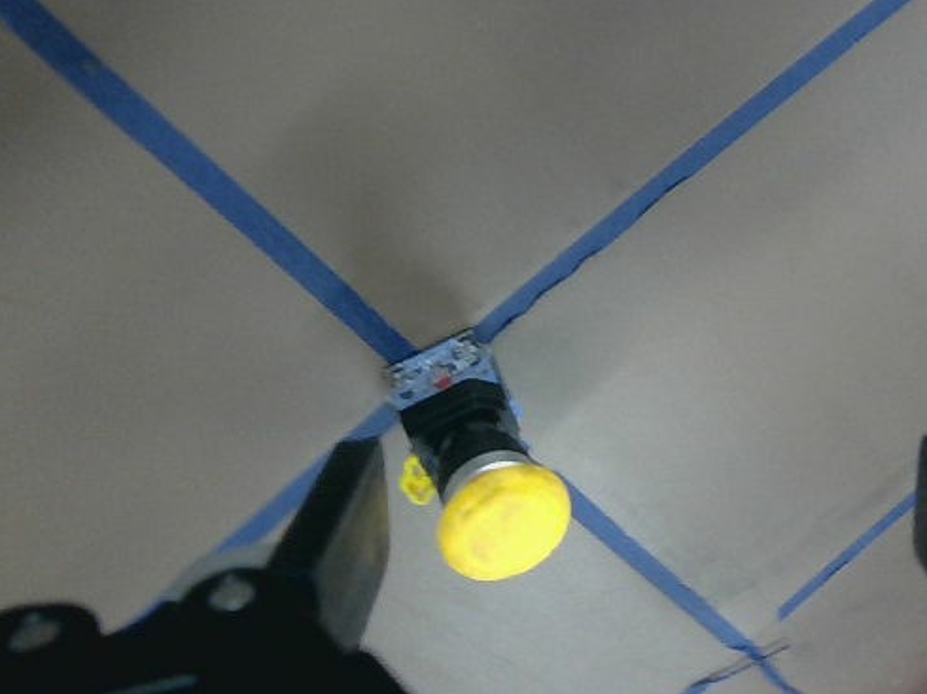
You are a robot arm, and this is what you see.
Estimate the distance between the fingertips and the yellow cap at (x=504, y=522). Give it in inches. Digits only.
3.6

